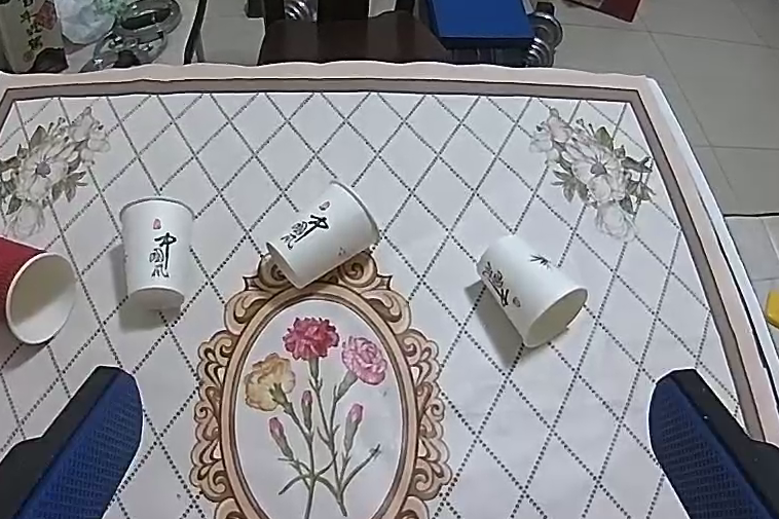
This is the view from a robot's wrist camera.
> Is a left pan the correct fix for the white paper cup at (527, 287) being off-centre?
no
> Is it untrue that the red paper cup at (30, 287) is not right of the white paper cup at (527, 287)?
no
